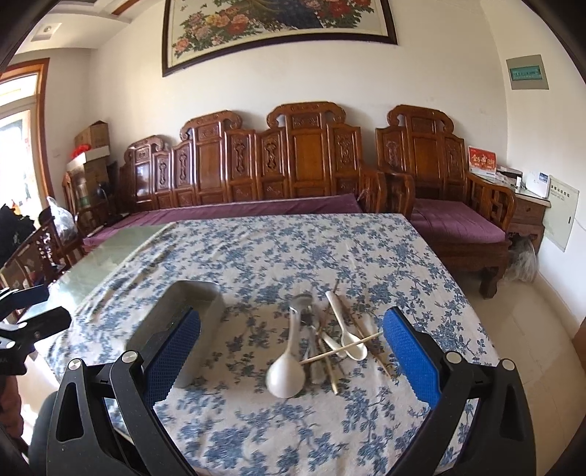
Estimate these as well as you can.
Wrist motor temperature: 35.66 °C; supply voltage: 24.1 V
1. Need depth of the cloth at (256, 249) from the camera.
64.2 cm.
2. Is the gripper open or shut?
Open
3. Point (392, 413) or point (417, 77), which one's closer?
Point (392, 413).
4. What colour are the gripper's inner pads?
The pads are blue.
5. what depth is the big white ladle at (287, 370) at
27.2 cm.
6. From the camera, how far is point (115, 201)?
159.5 cm.
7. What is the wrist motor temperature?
35.66 °C
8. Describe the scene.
A table with a floral cloth holds a grey tray and a group of kitchen utensils, including a large white ladle. Behind it are carved wooden seats with purple cushions, and a framed floral picture hangs on the wall. Black gripper jaws are visible in the foreground.
